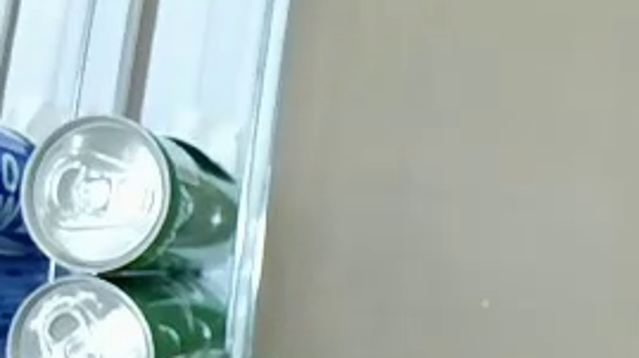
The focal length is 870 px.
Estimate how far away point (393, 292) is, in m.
0.405
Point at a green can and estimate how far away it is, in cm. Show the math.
Pixel: (122, 200)
Endpoints: (130, 122), (130, 271)
Span in the image = 271 - 122 = 149 px
Actual span ≈ 4.8 cm
Depth = focal length × actual span / span in the image = 870 × 4.8 / 149 = 28.0 cm
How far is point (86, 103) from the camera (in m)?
0.407
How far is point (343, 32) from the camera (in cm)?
40.4
